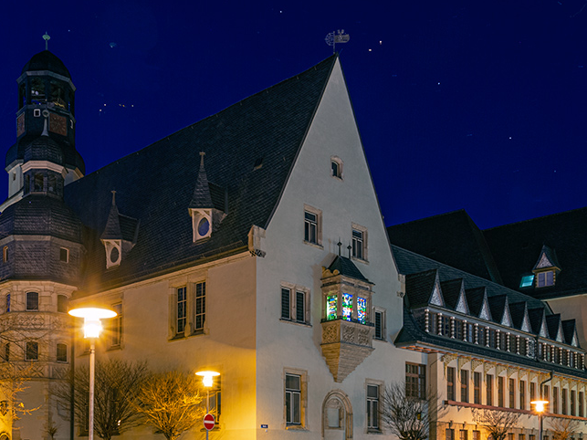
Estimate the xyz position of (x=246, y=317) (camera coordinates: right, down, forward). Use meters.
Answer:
(-1.96, 4.08, 37.91)

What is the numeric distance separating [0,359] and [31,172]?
10.2 metres

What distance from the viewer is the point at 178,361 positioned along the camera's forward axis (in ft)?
135

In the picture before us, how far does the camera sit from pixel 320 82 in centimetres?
4339

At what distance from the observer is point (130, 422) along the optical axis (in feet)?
141

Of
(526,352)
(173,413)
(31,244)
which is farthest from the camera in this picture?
(526,352)

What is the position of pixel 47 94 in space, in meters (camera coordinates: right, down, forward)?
(-17.32, -8.85, 63.72)

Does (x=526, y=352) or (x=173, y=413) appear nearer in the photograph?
(x=173, y=413)

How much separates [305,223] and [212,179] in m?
6.27

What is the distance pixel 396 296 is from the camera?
46.6 metres

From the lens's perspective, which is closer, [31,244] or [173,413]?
[173,413]

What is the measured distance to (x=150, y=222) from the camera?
4689 centimetres

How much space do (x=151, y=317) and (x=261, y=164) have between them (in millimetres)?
9020

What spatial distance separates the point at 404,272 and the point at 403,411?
12164mm

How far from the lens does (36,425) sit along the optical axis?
45516 mm

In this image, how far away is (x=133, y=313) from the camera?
44.4 metres

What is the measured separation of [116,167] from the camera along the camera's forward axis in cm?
5530

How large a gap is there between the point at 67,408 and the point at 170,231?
1091cm

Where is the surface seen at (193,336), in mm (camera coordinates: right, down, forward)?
(-4496, 5210, 40406)

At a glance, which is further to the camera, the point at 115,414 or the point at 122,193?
the point at 122,193

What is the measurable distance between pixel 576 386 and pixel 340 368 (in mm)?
30854

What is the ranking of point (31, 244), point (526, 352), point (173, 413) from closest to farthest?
point (173, 413) < point (31, 244) < point (526, 352)

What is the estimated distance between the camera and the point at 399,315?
4655 centimetres
